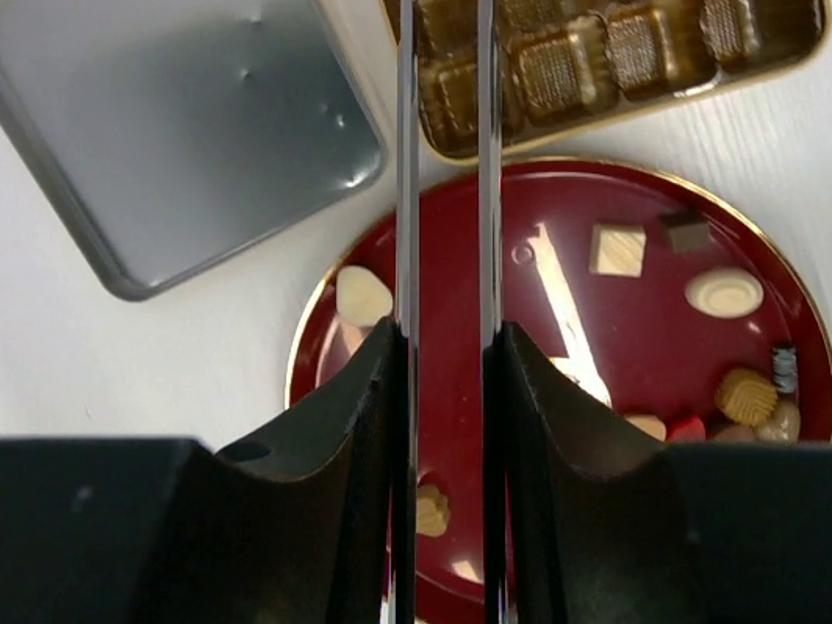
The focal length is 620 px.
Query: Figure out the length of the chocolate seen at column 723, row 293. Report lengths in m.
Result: Roughly 0.039m.
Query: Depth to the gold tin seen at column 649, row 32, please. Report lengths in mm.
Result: Roughly 298mm.
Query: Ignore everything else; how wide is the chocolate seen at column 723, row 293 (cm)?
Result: Roughly 2.7cm.
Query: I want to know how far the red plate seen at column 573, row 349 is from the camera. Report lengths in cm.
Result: Roughly 34.8cm.
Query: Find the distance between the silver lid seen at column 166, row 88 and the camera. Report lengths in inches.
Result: Roughly 13.2in.
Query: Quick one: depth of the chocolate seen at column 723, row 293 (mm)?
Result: Roughly 322mm.
